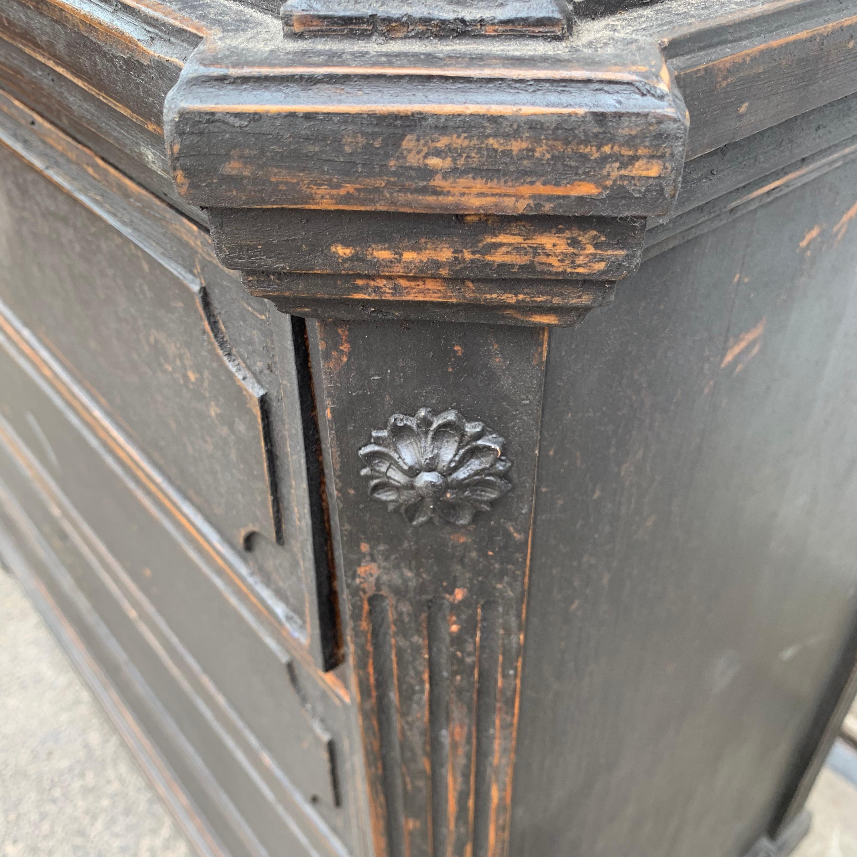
Width-wise, the carved rosette medallion comes in at 4.6 centimetres.
Of the decorative bracket and the carved rosette medallion, the shallower in depth is the decorative bracket.
The true length of the decorative bracket, not its pixel size, is 12.8 centimetres.
